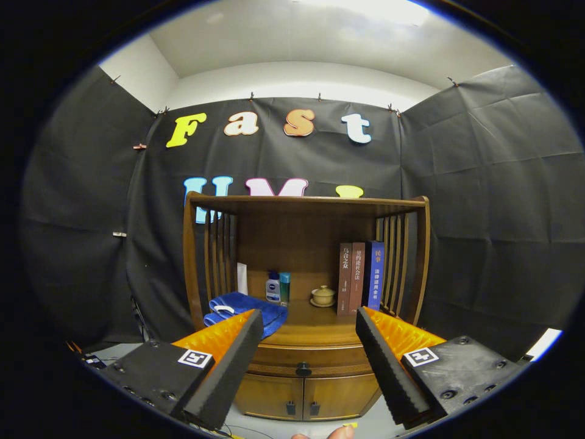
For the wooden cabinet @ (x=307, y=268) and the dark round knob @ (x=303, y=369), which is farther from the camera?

The wooden cabinet is deeper.

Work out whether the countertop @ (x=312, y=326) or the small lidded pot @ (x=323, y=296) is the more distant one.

The small lidded pot is more distant.

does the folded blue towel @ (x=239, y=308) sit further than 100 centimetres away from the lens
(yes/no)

No

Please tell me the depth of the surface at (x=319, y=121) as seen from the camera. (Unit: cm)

Depth: 120.8 centimetres.

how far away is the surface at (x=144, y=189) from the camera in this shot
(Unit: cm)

It's 107.2 centimetres away.

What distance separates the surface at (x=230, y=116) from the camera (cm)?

Depth: 120.5 centimetres.

